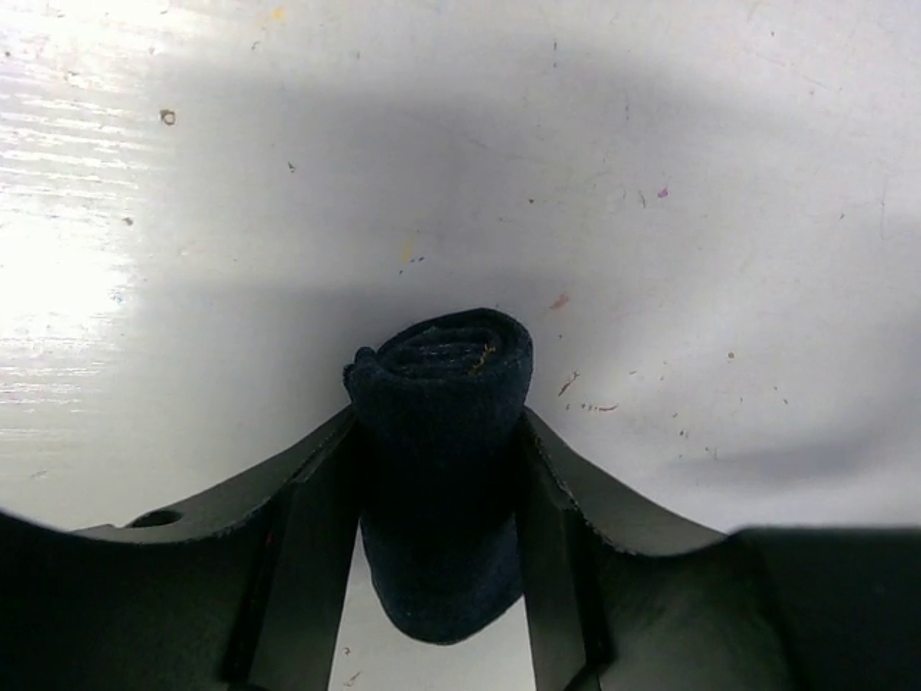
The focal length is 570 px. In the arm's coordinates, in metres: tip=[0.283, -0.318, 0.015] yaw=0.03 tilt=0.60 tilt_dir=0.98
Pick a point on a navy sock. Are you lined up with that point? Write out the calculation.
Navy sock: at (441, 432)
Spot straight below the gripper: (436, 416)
Gap right in the picture ≈ -0.008 m
Gap up in the picture ≈ 0.011 m, ignoring height (the point only appears below the landing spot because of the viewpoint)
Picture right, in the arm's axes = (cos(yaw), sin(yaw)) = (cos(0.03), sin(0.03)) = (1.000, 0.030)
Picture up, in the arm's axes = (-sin(yaw), cos(yaw)) = (-0.030, 1.000)
Move = gap right × picture right + gap up × picture up = -0.008 × (1.000, 0.030) + 0.011 × (-0.030, 1.000) = (-0.008, 0.011) m
Goal = tip + move = (0.283, -0.318) + (-0.008, 0.011) = (0.275, -0.307) m
Length of the move = √((-0.008)² + 0.011²) = 0.014 m
Lined up (within 0.02 m)? 0.014 < 0.02, so yes
